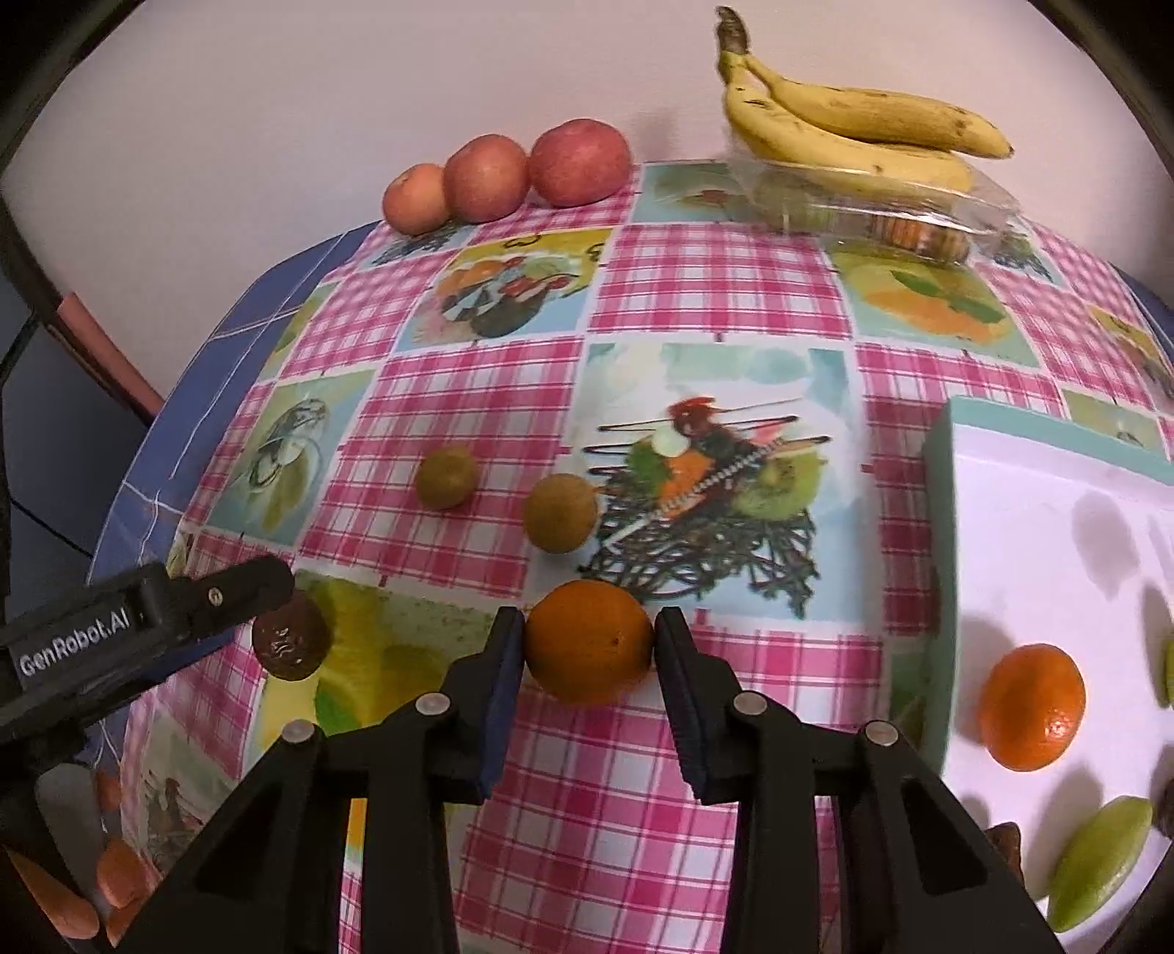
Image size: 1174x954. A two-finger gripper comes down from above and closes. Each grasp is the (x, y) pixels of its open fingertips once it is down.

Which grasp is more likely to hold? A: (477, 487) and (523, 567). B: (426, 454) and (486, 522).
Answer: B

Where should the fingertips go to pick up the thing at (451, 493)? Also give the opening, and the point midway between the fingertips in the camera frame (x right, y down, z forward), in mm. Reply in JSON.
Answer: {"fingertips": [[431, 551], [474, 426]], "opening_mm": 58, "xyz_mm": [-53, -8, 176]}

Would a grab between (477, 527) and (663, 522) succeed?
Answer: Yes

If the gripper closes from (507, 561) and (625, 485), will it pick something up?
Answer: Yes

